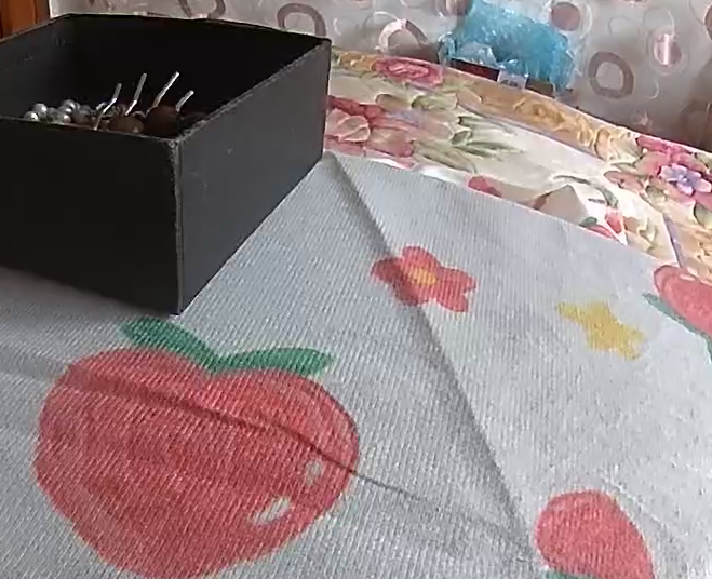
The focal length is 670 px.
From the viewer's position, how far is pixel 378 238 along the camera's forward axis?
24.3 cm

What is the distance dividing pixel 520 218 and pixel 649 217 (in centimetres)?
86.3

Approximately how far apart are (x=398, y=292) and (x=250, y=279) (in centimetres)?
4.8

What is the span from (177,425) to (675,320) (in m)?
0.194

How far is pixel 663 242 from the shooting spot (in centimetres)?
96.1

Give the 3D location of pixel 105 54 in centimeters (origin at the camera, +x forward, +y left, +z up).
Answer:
(27.9, 10.5, 11.3)

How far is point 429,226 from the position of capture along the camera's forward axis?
0.258 metres

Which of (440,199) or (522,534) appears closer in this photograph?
(522,534)

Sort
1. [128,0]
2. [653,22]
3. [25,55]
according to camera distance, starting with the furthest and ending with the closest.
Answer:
[128,0]
[653,22]
[25,55]

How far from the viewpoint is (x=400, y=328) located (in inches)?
7.98

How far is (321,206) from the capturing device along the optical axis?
256mm

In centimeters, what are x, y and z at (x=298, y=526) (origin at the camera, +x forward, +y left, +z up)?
(14.0, 1.2, -5.2)

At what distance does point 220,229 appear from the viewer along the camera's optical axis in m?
0.201

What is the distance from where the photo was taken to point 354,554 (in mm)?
136

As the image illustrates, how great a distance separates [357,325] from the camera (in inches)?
7.88

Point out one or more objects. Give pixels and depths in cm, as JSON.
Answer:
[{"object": "strawberry-print worktop", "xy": [493, 405], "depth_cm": 18.3}]

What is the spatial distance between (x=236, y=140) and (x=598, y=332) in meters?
0.134

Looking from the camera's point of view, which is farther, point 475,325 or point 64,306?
point 475,325
